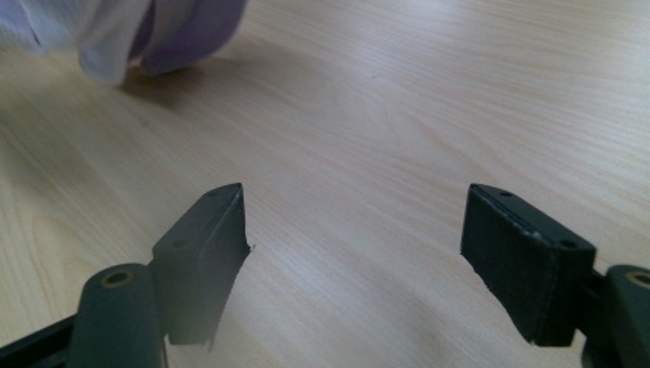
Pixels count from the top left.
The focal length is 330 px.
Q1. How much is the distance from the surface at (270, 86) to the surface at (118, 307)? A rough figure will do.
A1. ~20 cm.

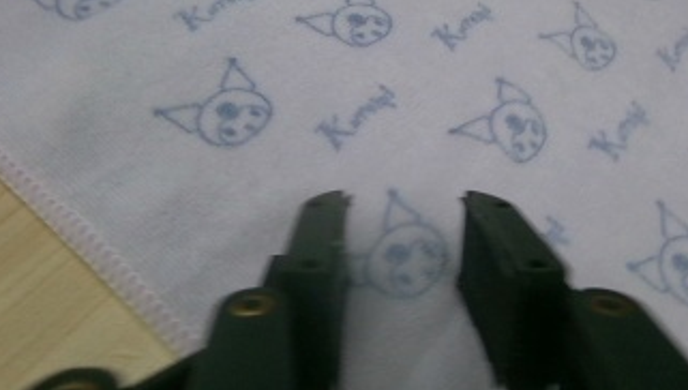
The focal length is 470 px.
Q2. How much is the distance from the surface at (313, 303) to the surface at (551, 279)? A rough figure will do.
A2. ~4 cm.

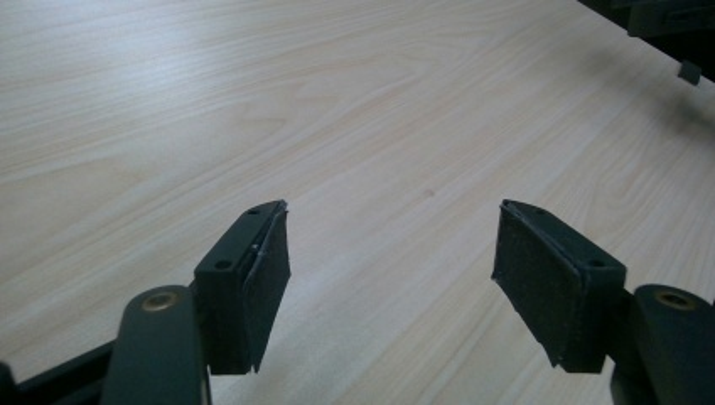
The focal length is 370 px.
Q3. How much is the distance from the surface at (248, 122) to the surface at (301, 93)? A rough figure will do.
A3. ~4 cm.

